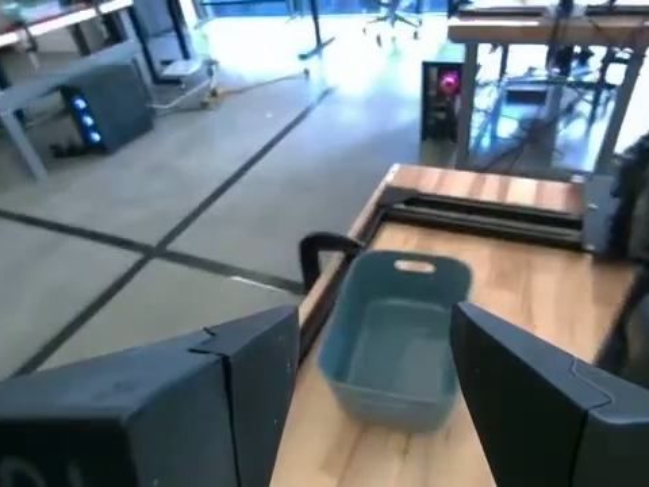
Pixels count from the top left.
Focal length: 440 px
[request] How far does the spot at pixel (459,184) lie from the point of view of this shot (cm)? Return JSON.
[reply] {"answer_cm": 80.1}
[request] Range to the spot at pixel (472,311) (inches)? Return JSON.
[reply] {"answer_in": 3.8}
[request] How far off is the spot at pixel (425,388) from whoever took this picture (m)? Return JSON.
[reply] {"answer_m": 0.486}
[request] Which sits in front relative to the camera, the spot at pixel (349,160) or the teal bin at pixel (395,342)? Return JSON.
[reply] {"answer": "teal bin at pixel (395,342)"}
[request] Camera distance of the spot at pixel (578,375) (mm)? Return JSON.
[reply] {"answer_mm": 67}
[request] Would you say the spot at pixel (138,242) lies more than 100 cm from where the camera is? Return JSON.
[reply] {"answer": true}
